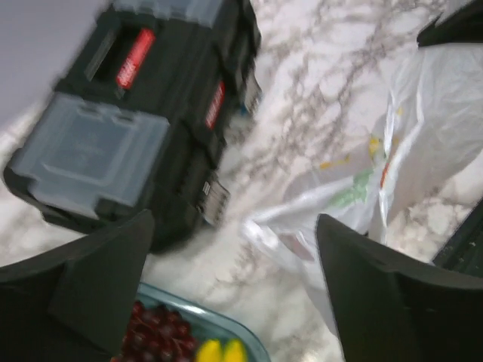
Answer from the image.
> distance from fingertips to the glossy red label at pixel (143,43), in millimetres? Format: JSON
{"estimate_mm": 322}
